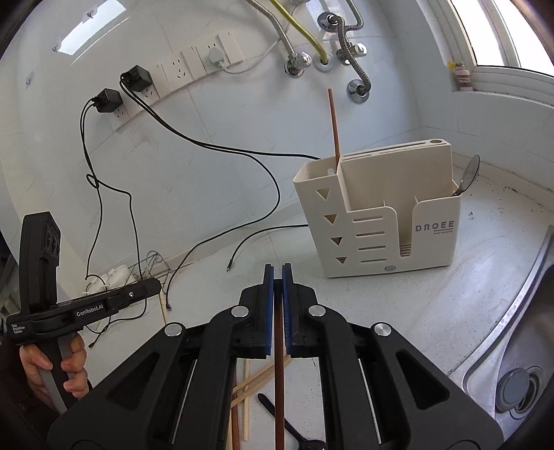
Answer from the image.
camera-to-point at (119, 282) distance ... 42.7 centimetres.
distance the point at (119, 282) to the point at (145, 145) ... 35.4 centimetres.
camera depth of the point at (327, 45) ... 38.0 centimetres.
